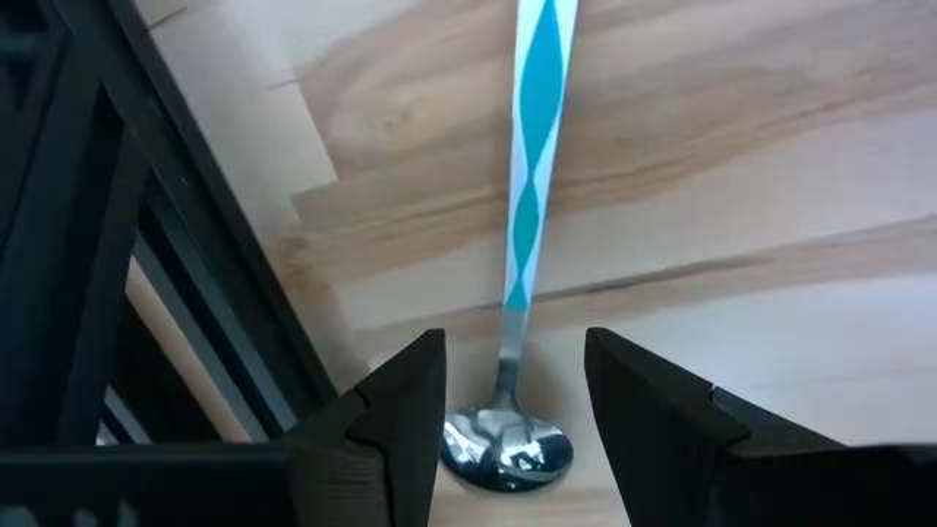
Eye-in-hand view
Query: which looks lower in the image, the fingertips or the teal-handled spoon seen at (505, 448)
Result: The teal-handled spoon seen at (505, 448) is lower in the image.
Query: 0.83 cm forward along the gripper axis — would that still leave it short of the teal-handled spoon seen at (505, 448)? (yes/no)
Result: Yes.
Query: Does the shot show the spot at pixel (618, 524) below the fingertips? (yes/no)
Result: Yes.
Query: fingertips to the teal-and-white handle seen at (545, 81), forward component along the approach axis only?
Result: I'd say 0.9 cm.
